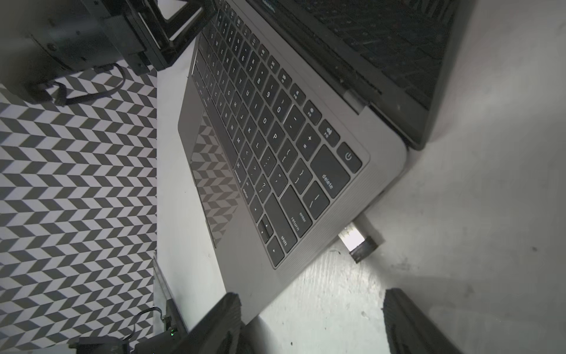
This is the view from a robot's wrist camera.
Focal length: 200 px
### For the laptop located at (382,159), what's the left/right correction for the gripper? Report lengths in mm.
Right by 42 mm.

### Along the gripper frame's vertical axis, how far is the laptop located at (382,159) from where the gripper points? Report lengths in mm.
Up by 56 mm.

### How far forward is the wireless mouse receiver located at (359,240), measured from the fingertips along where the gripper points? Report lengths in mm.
18 mm.

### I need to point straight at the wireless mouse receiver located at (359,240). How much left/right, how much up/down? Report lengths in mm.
Right by 36 mm / up by 16 mm.

